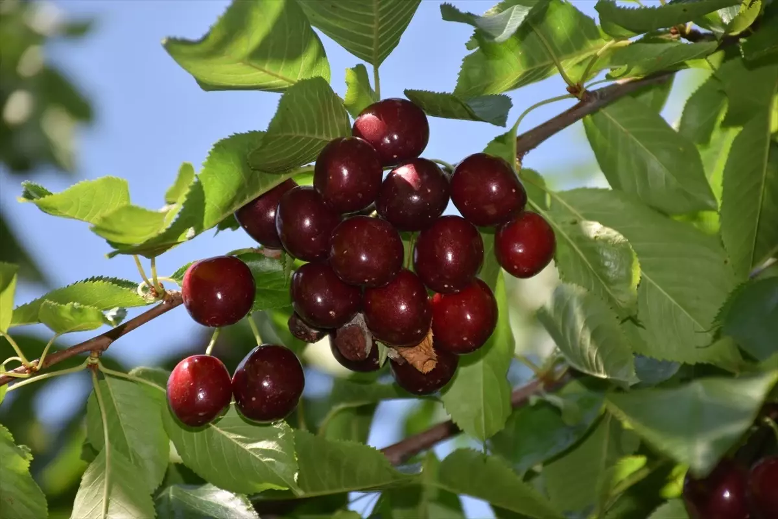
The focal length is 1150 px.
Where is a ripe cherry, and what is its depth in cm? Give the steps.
Location: (448, 254)
Opposite edges: (433, 289), (463, 218)
Span in the image = √((463 − 433)² + (289 − 218)²) = 77 px
Actual span ≈ 2.2 cm
Distance from the camera = focal length × actual span / span in the image = 1150 × 2.2 / 77 = 32.9 cm
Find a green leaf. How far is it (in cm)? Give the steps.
Location: (483, 381)
Opposite edges: (471, 435), (502, 274)
Span in the image = √((502 − 471)² + (435 − 274)²) = 164 px
Actual span ≈ 5.6 cm
Distance from the camera = focal length × actual span / span in the image = 1150 × 5.6 / 164 = 39.3 cm
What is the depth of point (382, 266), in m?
0.315
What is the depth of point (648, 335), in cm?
38.5
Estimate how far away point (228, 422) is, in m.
0.376
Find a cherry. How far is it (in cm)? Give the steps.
Location: (398, 311)
Opposite edges: (395, 346), (403, 268)
Span in the image = √((403 − 395)² + (346 − 268)²) = 78 px
Actual span ≈ 2.2 cm
Distance from the camera = focal length × actual span / span in the image = 1150 × 2.2 / 78 = 32.4 cm
